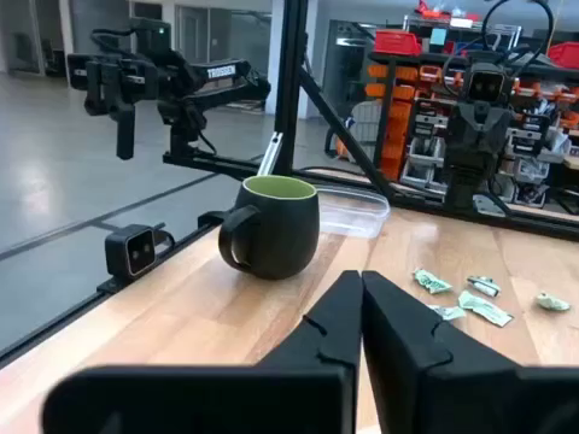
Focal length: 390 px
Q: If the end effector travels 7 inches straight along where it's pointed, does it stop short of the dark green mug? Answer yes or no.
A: Yes
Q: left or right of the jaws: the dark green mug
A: Left
